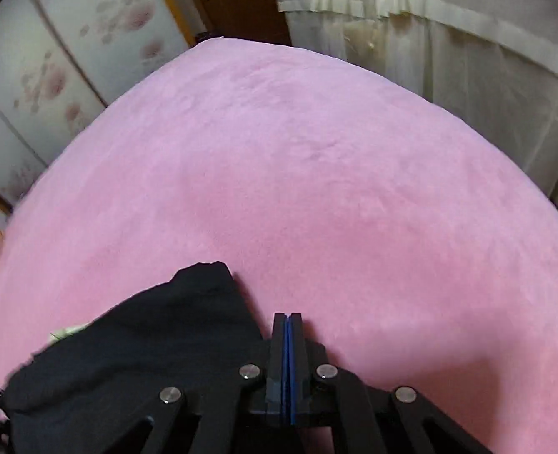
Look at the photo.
Operator: Would you say pixel (372, 452) or pixel (226, 287) is farther from the camera?
A) pixel (372, 452) B) pixel (226, 287)
Robot: B
Operator: Would you say pixel (277, 360) or pixel (162, 360) is farther from the camera?
A) pixel (162, 360) B) pixel (277, 360)
Robot: A
Operator: Under 200mm from the camera, pixel (141, 357)?
A) Yes B) No
Robot: A
